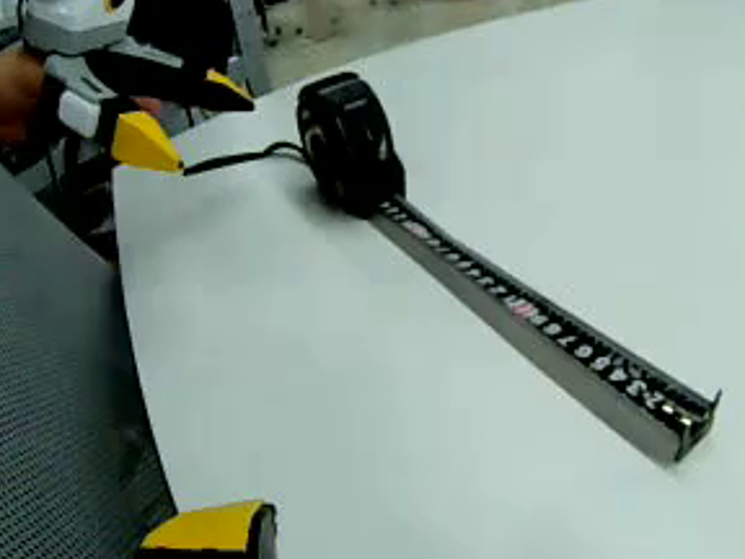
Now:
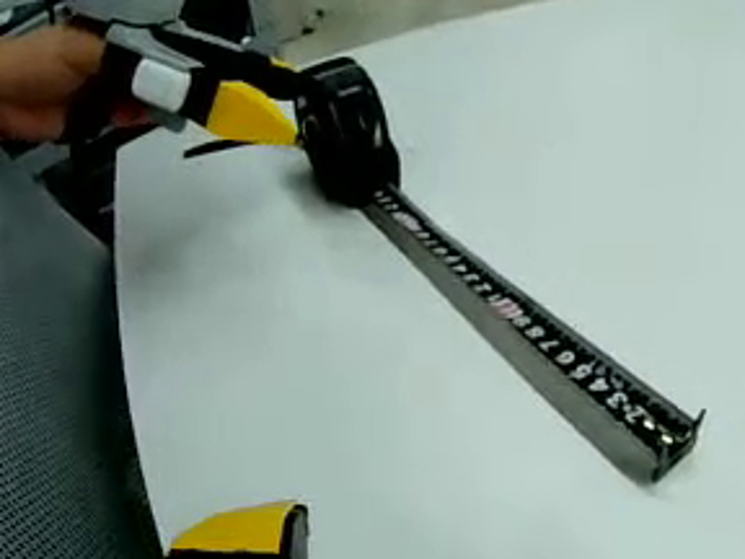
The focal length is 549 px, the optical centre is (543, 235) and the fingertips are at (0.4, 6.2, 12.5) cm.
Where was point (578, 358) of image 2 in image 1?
[595, 351]
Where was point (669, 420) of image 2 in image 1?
[687, 404]
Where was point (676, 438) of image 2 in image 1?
[695, 420]
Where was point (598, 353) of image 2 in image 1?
[615, 346]
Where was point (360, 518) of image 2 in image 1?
[358, 520]
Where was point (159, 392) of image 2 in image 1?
[178, 401]
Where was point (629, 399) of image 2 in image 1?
[648, 387]
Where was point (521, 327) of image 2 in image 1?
[539, 325]
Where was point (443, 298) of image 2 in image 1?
[458, 302]
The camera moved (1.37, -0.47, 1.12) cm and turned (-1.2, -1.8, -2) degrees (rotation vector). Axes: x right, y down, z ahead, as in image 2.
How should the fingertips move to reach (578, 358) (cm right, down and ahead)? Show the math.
Same point in image 1: (595, 351)
Lens distortion: small
Without the rotation = (595, 351) rotated by (1.2, 1.8, 2) degrees = (608, 341)
Parallax in x = 608 - 578 = 30 px
Pixels from centre = 608 - 543 = 65 px
Depth = (focal length * move right - pixels from centre * move ahead) / parallax = (549 * 1.37 - 65 * 1.12) / 30 = (752.13 - 72.8) / 30 = 679.33 / 30 = 22.6 cm
Right of the camera = (x - centre x) * depth / focal length = (578 - 543) * 22.6 / 549 = 1.4 cm
Down from the camera = (y - centre y) * depth / focal length = (358 - 235) * 22.6 / 549 = 5.1 cm
Offset = (right, down, depth) - fingertips = (1.4, 5.1, 22.6) - (0.4, 6.2, 12.5) = (1.0, -1.1, 10.1) cm
Would the fingertips close on that exact spot? no
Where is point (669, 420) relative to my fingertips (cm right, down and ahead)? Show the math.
Same point in image 1: (687, 404)
Lens distortion: small
Without the rotation = (687, 404) rotated by (1.2, 1.8, 2) degrees = (699, 398)
Parallax in x = 699 - 669 = 30 px
Pixels from centre = 699 - 543 = 156 px
Depth = (focal length * move right - pixels from centre * move ahead) / parallax = (549 * 1.37 - 156 * 1.12) / 30 = (752.13 - 174.72) / 30 = 577.41 / 30 = 19.2 cm
Right of the camera ≈ 4.7 cm
Down from the camera ≈ 6.9 cm
Offset = (right, down, depth) - fingertips = (4.7, 6.9, 19.2) - (0.4, 6.2, 12.5) = (4.3, 0.7, 6.7) cm
Would the fingertips close on that exact spot? no
